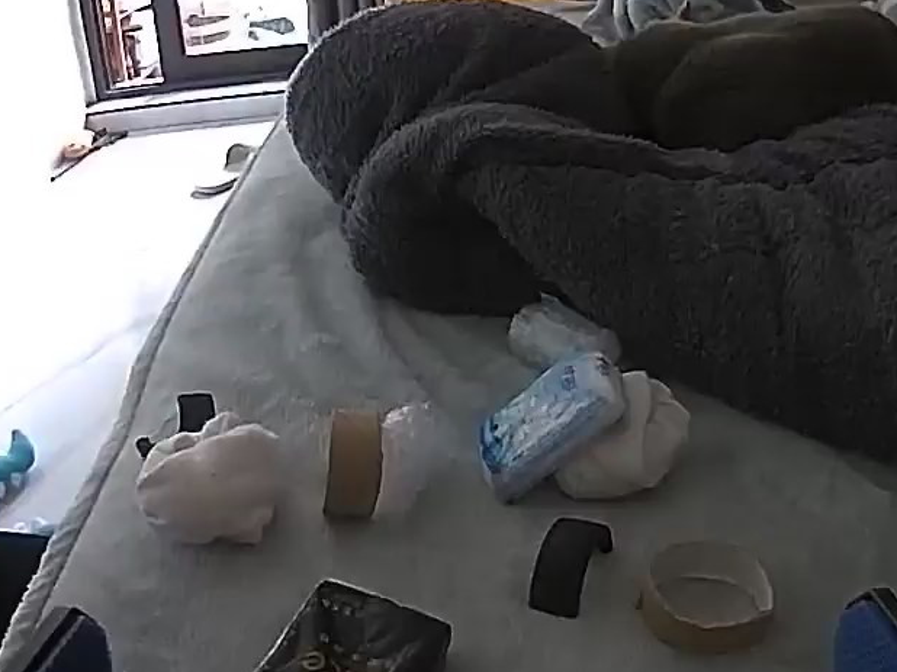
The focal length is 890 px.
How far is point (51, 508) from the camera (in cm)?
104.8
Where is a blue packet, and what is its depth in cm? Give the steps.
Position in the image: (572, 405)
Opposite edges: (486, 472), (615, 368)
Apparent size = sqrt((615 - 486)^2 + (472 - 368)^2) = 166 px
Physical size: about 7.5 cm
Depth = focal length * physical size / apparent size = 890 * 7.5 / 166 = 40.2 cm
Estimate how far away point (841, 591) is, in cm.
34.1
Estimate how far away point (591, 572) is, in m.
0.358
